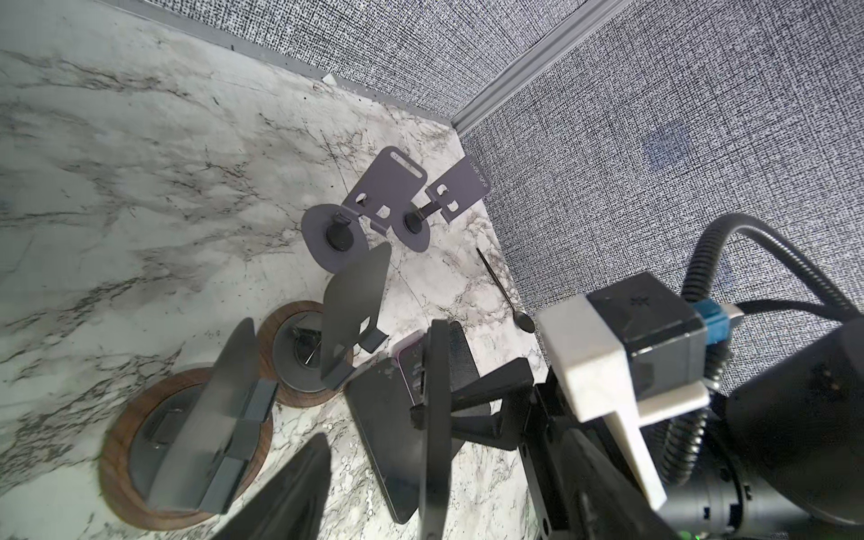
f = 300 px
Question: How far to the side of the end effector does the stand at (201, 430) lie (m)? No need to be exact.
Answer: Left: 0.10 m

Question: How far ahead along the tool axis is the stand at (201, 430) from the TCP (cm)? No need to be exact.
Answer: About 2 cm

